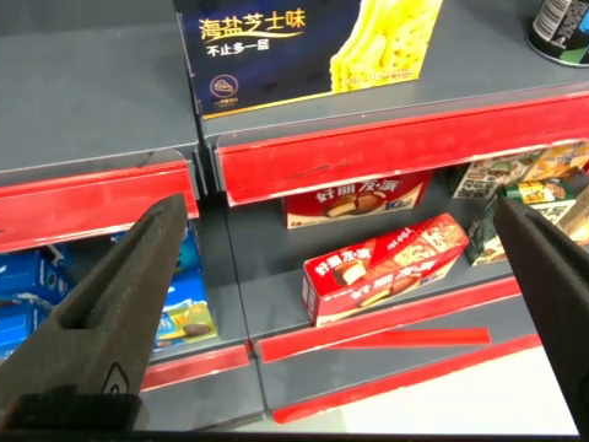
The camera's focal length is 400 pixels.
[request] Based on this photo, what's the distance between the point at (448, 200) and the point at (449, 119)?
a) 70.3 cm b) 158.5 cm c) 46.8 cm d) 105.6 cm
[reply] c) 46.8 cm
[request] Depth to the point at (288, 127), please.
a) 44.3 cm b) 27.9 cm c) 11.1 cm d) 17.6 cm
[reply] b) 27.9 cm
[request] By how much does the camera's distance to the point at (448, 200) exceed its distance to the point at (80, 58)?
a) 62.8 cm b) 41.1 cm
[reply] b) 41.1 cm
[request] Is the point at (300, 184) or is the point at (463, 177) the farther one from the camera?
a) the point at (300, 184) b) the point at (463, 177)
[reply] b) the point at (463, 177)
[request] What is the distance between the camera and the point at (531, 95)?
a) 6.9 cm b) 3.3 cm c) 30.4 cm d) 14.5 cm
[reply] c) 30.4 cm
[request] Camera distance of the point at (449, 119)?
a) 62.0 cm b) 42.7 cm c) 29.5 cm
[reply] c) 29.5 cm
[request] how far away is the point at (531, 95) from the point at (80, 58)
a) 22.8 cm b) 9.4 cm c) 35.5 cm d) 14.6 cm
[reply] c) 35.5 cm
